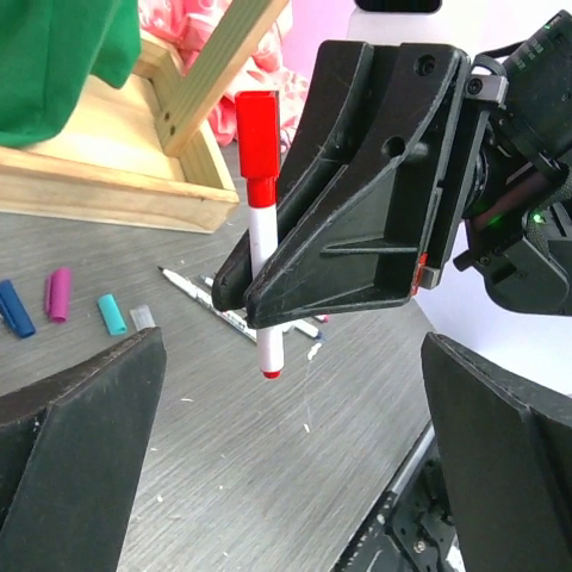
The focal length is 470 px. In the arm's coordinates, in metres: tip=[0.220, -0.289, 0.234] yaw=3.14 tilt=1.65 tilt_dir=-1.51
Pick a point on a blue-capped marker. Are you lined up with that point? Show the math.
Blue-capped marker: pixel (6, 298)
Spot straight below the gripper: (59, 521)
Gap right in the picture ≈ -0.083 m
Gap up in the picture ≈ 0.116 m
Picture right, in the arm's axes = (cos(yaw), sin(yaw)) = (cos(3.14), sin(3.14)) = (-1.000, 0.002)
Picture up, in the arm's axes = (-sin(yaw), cos(yaw)) = (-0.002, -1.000)
Move = gap right × picture right + gap up × picture up = -0.083 × (-1.000, 0.002) + 0.116 × (-0.002, -1.000) = (0.083, -0.116) m
Goal = tip + move = (0.220, -0.289) + (0.083, -0.116) = (0.303, -0.405) m
Length of the move = √(0.083² + (-0.116)²) = 0.143 m
Lined up (within 0.02 m)? 0.143 ≥ 0.02, so no
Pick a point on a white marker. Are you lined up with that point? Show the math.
White marker: pixel (255, 106)
Spot straight below the gripper: (59, 521)
Gap right in the picture ≈ -0.047 m (measured parallel to the ground, though from here the point appears right of the landing spot)
Gap up in the picture ≈ 0.032 m
Picture right, in the arm's axes = (cos(yaw), sin(yaw)) = (cos(3.14), sin(3.14)) = (-1.000, 0.002)
Picture up, in the arm's axes = (-sin(yaw), cos(yaw)) = (-0.002, -1.000)
Move = gap right × picture right + gap up × picture up = -0.047 × (-1.000, 0.002) + 0.032 × (-0.002, -1.000) = (0.047, -0.032) m
Goal = tip + move = (0.220, -0.289) + (0.047, -0.032) = (0.267, -0.321) m
Length of the move = √(0.047² + (-0.032)²) = 0.057 m
Lined up (within 0.02 m)? 0.057 ≥ 0.02, so no
